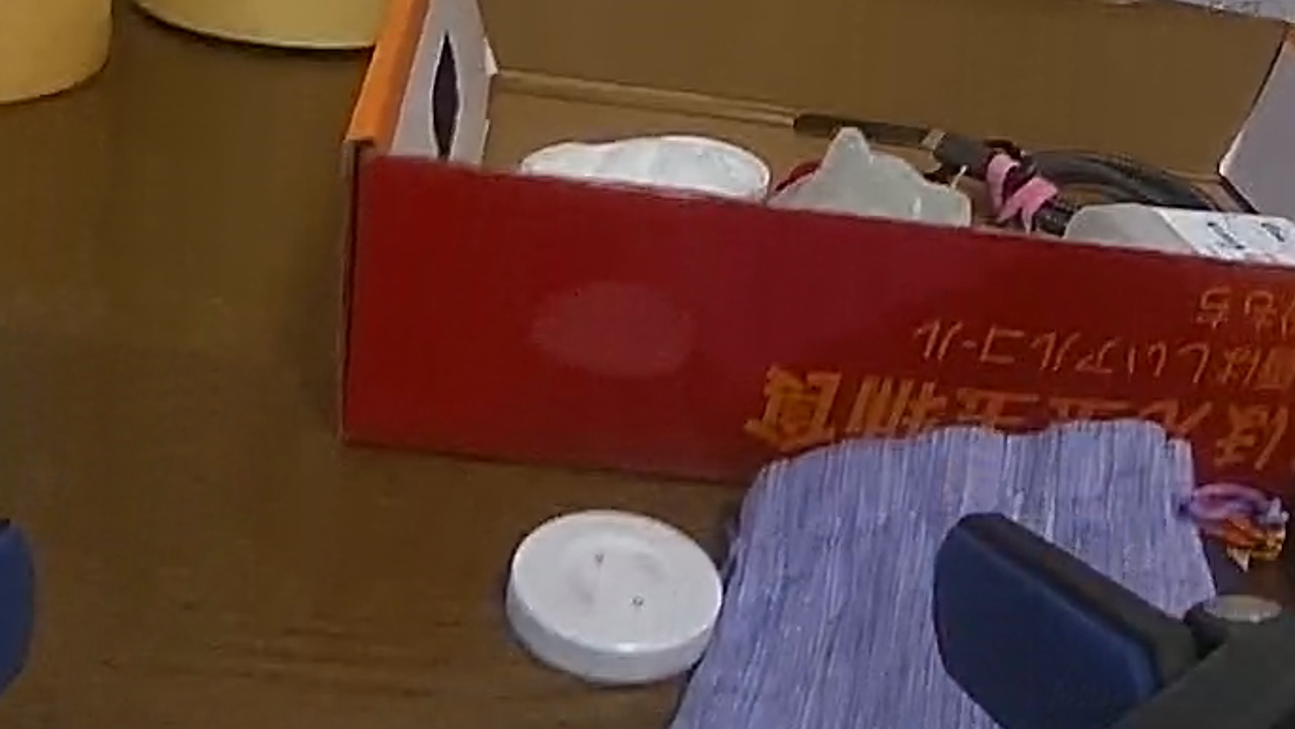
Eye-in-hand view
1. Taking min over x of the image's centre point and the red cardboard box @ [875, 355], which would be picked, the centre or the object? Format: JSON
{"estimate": "the centre"}
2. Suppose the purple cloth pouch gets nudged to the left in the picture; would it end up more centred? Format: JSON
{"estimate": "yes"}
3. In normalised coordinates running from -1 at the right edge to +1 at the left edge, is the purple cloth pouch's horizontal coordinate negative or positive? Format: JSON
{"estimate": "negative"}
